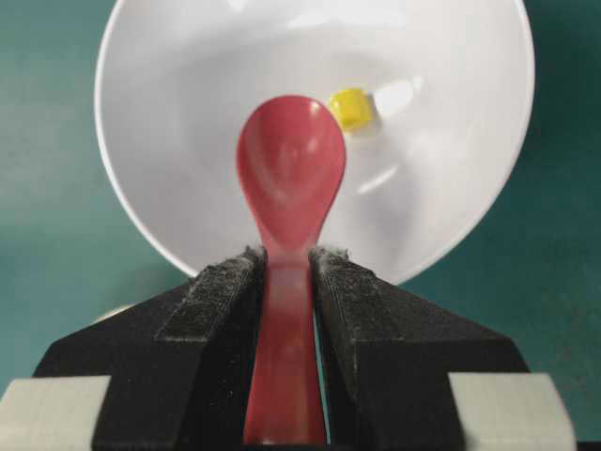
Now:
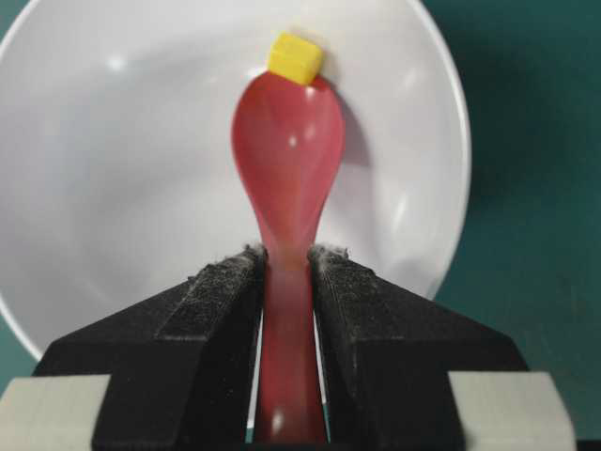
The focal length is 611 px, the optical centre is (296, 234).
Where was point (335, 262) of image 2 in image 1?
on the gripper
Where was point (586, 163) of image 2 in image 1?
out of view
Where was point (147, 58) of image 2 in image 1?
out of view
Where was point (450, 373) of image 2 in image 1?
on the gripper
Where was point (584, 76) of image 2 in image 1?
out of view
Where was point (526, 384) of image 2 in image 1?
on the gripper
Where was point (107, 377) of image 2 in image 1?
on the gripper
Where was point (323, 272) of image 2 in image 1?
on the gripper
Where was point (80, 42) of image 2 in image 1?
out of view
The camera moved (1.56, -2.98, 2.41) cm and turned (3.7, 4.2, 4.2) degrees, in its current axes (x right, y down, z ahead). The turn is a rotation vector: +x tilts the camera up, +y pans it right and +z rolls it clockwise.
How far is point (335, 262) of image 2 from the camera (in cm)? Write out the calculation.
Same point in image 1: it moves with the camera, so can't triangulate
Estimated depth ~ 13.3 cm
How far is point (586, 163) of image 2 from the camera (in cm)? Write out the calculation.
Same point in image 1: out of view, so can't triangulate
Estimated depth ~ 22.5 cm
